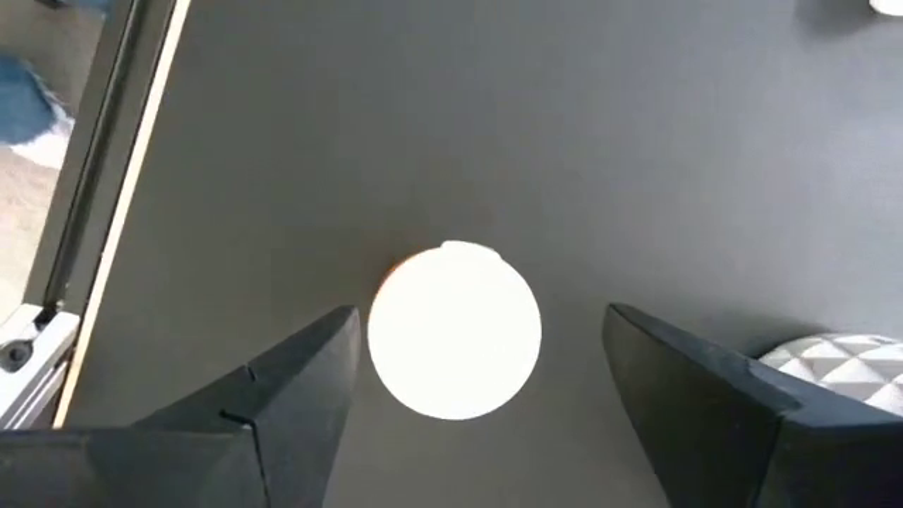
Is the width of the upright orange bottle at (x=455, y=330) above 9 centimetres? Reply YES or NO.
NO
